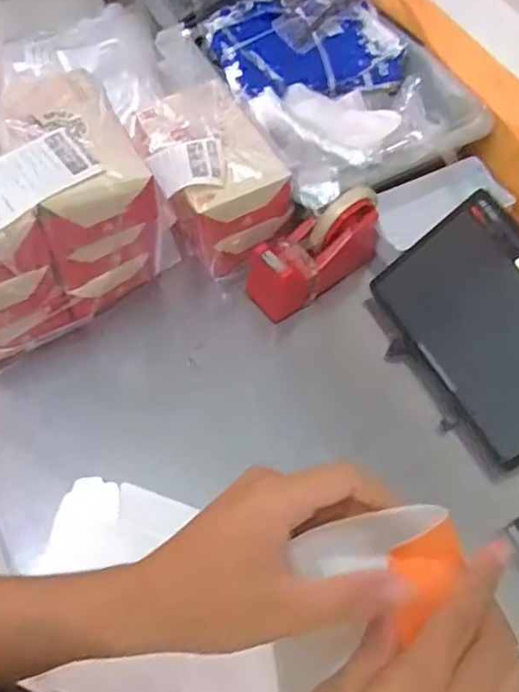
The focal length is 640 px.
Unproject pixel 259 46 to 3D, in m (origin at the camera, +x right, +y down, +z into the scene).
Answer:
(0.000, -0.371, 0.785)

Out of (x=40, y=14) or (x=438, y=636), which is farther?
(x=40, y=14)

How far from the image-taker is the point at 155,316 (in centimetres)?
74.2

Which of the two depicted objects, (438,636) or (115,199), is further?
(115,199)

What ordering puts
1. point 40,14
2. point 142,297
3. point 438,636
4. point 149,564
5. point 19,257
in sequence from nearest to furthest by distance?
point 438,636, point 149,564, point 19,257, point 142,297, point 40,14

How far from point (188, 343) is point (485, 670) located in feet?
1.651

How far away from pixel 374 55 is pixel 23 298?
1.712 feet

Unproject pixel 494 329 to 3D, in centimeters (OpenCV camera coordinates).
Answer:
(24.2, -1.8, 66.5)

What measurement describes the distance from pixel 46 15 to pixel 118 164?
497 millimetres

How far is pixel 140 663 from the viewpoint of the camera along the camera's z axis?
53.9cm

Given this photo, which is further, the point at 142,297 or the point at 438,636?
the point at 142,297

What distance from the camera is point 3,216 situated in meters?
0.542

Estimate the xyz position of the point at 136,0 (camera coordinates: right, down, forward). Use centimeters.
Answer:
(-17.6, -49.4, 90.3)

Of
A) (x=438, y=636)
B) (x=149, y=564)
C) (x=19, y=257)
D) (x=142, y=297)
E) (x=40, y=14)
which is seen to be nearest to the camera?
(x=438, y=636)

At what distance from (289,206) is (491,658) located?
512 millimetres

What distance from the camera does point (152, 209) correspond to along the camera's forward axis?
2.000 ft

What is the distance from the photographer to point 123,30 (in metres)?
0.917

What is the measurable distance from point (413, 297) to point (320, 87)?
0.289 metres

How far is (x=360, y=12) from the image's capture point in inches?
31.81

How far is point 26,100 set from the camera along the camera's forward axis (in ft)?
2.065

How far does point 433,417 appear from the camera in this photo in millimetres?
691

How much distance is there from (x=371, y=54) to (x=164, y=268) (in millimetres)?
375

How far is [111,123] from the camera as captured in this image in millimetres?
616
